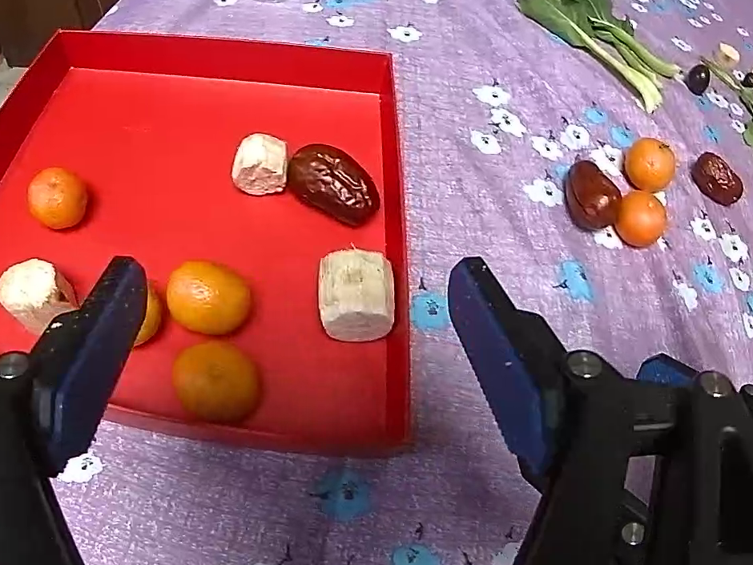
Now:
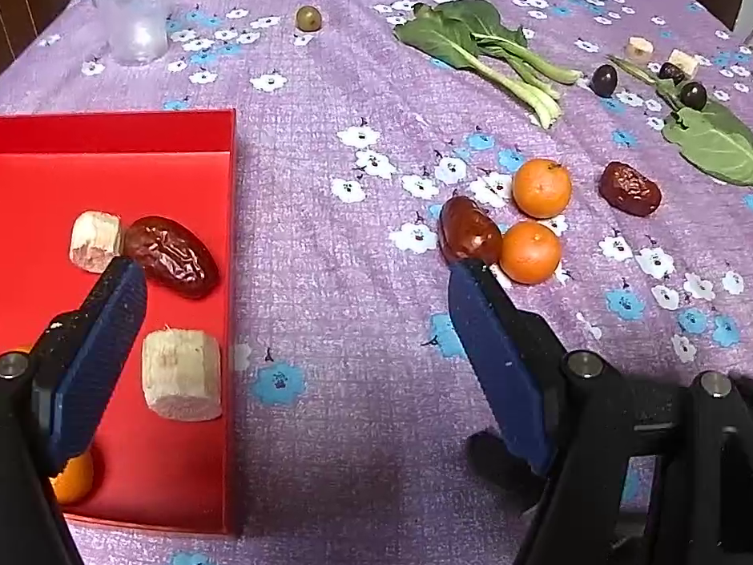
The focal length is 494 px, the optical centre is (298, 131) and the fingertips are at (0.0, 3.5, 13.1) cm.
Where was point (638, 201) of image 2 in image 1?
[723, 190]
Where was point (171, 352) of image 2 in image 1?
[356, 270]
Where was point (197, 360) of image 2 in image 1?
[378, 279]
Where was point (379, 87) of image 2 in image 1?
[509, 53]
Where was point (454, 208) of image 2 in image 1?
[581, 170]
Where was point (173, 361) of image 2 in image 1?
[358, 278]
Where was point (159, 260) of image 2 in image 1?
[330, 185]
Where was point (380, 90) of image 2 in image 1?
[511, 55]
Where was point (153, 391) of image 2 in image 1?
[334, 308]
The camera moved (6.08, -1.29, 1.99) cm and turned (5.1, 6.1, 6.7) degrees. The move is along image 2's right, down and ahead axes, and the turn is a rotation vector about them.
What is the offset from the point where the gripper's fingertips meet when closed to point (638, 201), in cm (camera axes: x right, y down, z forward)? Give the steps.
Match in image 1: (723, 190)
Lens distortion: too large to triangulate
Depth ≈ 25.5 cm
Right of the camera ≈ 21.3 cm
Down from the camera ≈ 4.4 cm
From the fingertips = (right, down, depth) - fingertips = (21.3, 4.4, 25.5) - (0.0, 3.5, 13.1) = (21.3, 0.9, 12.4) cm
Would closing now pinch that exact spot? no
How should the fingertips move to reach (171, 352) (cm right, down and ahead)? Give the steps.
Match in image 1: (356, 270)
Lens distortion: too large to triangulate
Depth ≈ 17.5 cm
Right of the camera ≈ -5.0 cm
Down from the camera ≈ 8.6 cm
From the fingertips = (right, down, depth) - fingertips = (-5.0, 8.6, 17.5) - (0.0, 3.5, 13.1) = (-5.0, 5.1, 4.4) cm
Would closing now pinch that exact spot? no
